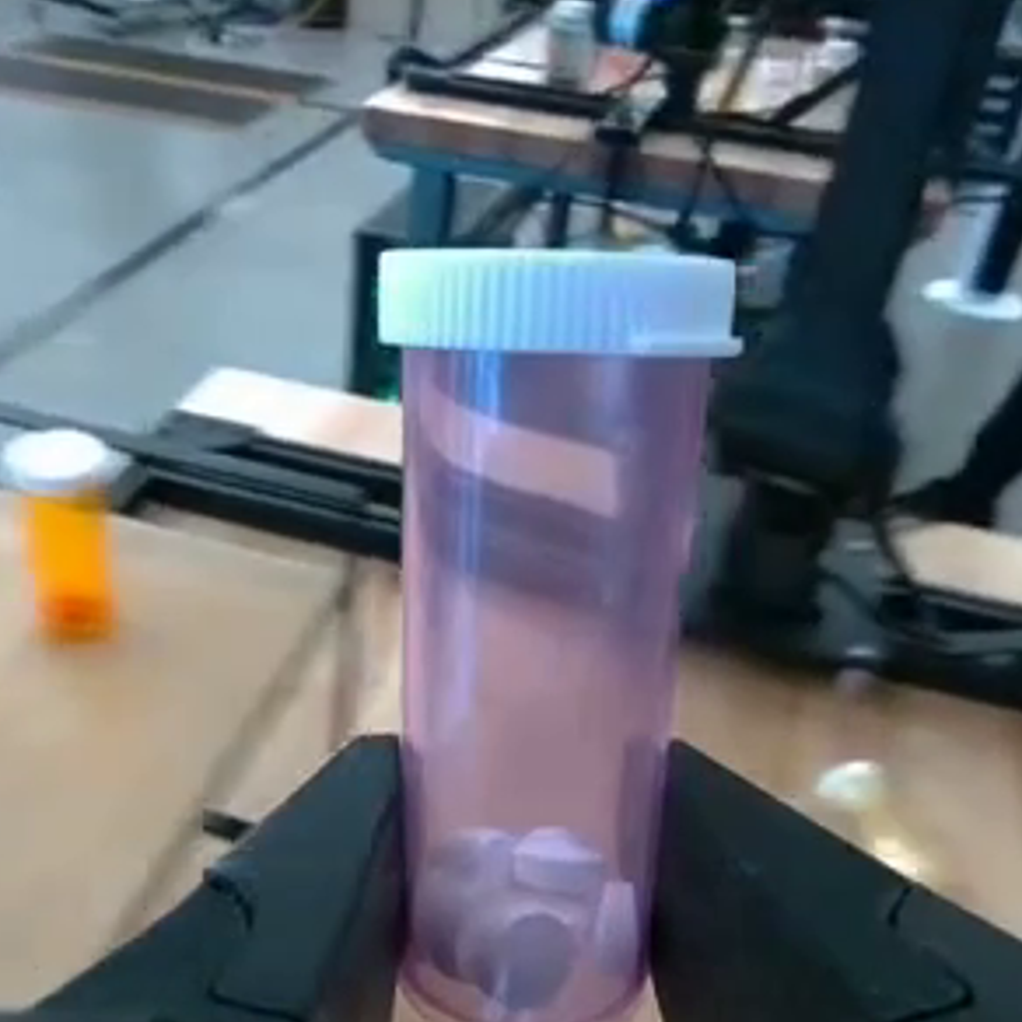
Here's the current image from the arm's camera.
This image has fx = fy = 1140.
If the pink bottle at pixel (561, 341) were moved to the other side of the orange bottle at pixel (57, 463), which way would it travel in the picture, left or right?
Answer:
Left.
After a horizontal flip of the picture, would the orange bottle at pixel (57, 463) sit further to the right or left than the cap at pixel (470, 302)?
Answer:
Right.
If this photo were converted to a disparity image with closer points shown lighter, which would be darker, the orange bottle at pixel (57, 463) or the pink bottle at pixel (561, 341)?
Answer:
The orange bottle.
